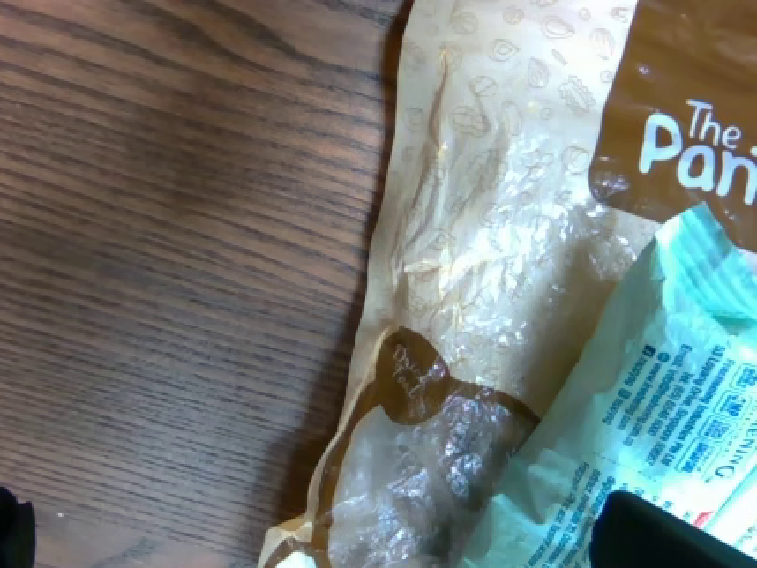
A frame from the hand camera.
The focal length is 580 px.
- wrist image vertical delta from the gripper's centerline to the pale green packet: up 0.024 m
- horizontal and vertical fingertip correction for the brown snack bag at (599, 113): right 0.062 m; up 0.059 m
- the pale green packet axial distance ahead of gripper: 0.008 m
- gripper advance to level with the brown snack bag: 0.051 m
- the pale green packet L/R of the gripper: right
